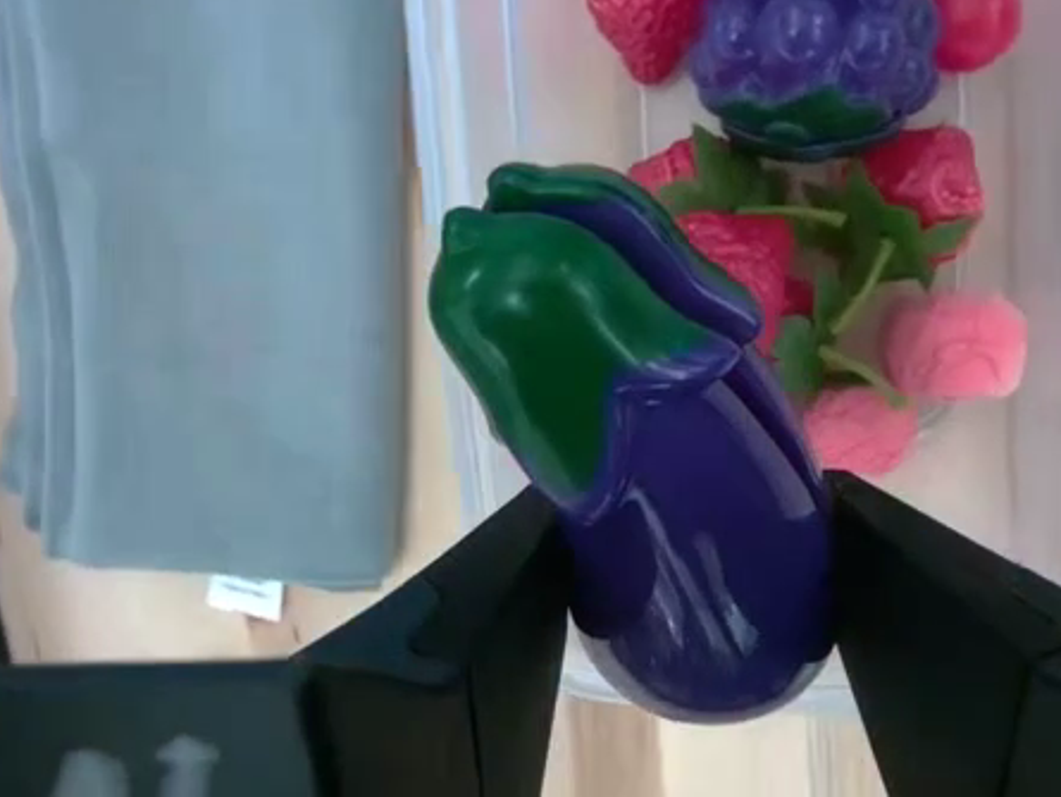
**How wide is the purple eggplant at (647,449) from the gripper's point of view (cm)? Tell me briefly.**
A gripper closing on the purple eggplant at (647,449) needs an opening of about 2.8 centimetres.

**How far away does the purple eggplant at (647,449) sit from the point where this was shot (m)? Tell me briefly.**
Measured from the camera, the purple eggplant at (647,449) is 0.081 metres away.

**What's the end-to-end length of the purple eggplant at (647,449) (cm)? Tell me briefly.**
The true length of the purple eggplant at (647,449), not its pixel size, is 6.7 centimetres.

